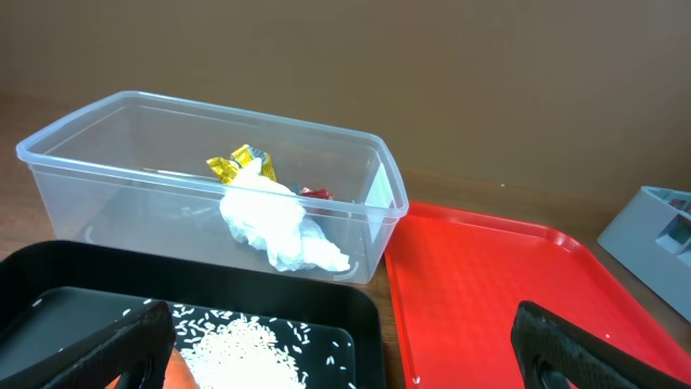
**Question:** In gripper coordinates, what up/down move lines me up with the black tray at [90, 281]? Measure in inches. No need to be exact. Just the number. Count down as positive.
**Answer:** +4

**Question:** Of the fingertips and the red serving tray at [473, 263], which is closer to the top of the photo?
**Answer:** the red serving tray at [473, 263]

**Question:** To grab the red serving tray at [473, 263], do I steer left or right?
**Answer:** right

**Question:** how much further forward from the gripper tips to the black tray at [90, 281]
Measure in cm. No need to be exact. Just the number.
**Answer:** 15

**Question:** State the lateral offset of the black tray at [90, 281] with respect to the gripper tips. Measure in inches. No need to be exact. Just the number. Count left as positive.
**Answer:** +8

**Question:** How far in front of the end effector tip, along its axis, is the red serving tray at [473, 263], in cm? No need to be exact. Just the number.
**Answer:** 27

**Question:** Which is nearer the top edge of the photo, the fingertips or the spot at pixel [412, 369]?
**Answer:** the fingertips

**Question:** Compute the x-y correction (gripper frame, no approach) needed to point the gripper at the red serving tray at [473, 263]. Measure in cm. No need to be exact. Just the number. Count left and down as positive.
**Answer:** (-15, +19)

